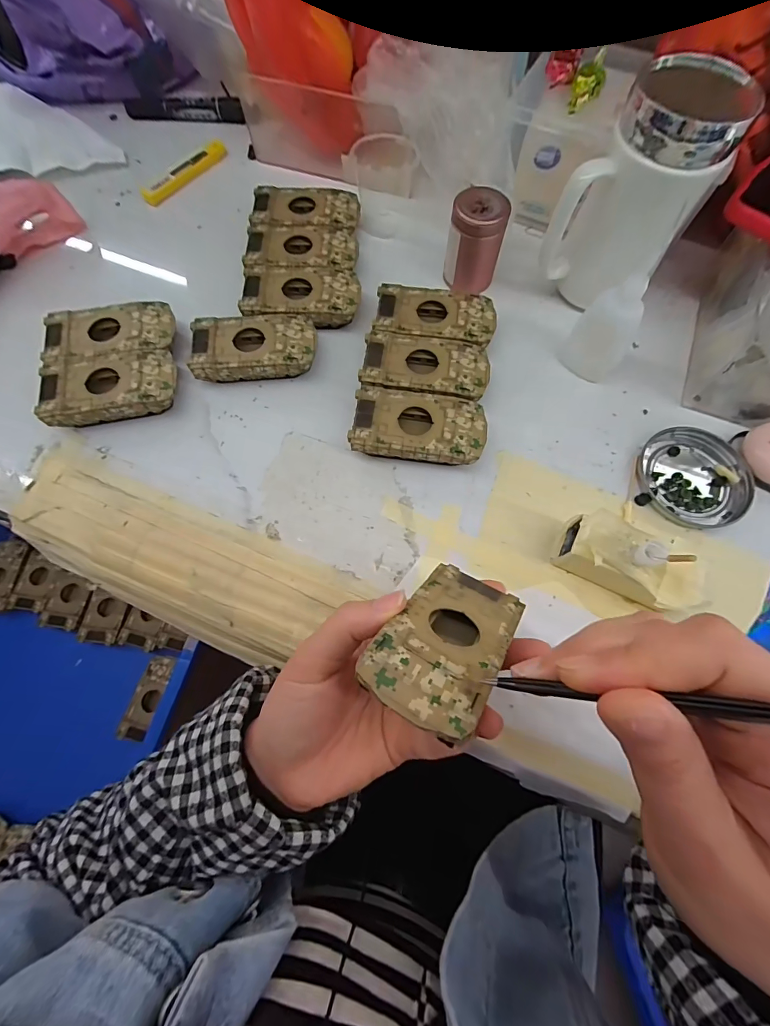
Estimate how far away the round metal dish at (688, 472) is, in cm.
31.0
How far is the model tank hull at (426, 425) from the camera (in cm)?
31.0
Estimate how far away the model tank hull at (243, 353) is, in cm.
33.4
